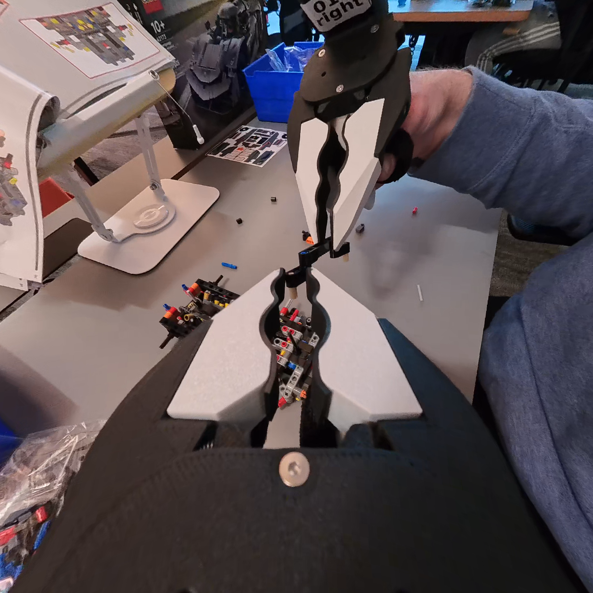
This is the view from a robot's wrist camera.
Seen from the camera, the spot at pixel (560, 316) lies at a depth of 23 centimetres.
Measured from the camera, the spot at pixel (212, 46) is 53 centimetres away.
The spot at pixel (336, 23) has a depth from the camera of 18 centimetres.
